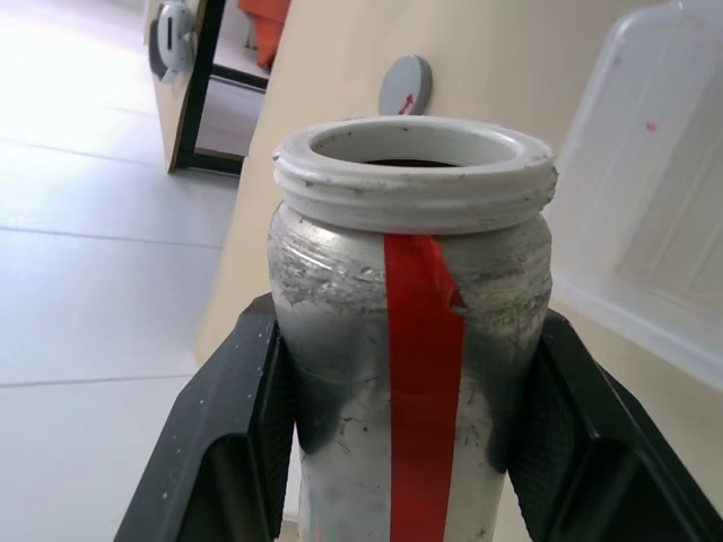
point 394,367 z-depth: 6.1 centimeters
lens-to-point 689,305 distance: 16.0 centimeters
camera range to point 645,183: 17.6 centimeters
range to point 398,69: 35.1 centimeters
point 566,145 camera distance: 20.4 centimeters
